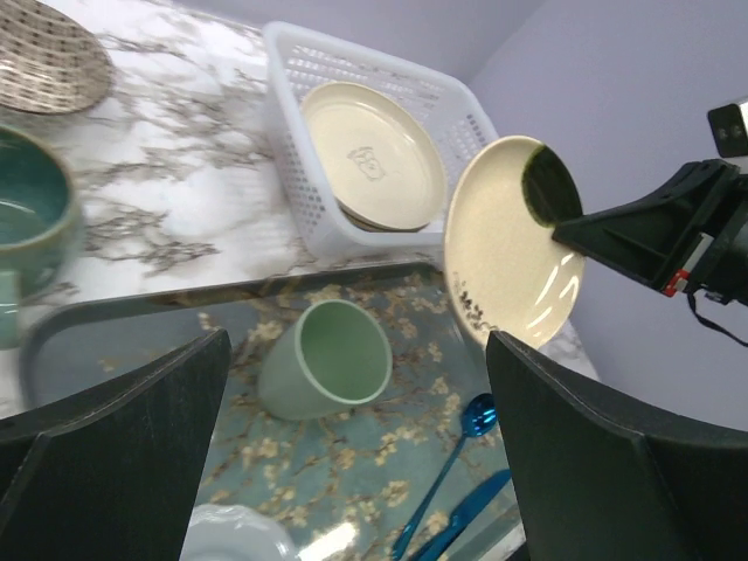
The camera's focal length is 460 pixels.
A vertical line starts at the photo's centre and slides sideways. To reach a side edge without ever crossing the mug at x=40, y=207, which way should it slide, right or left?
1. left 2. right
2.
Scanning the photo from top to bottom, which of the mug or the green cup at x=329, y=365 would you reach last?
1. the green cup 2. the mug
1.
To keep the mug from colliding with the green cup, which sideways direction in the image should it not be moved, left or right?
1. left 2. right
2.
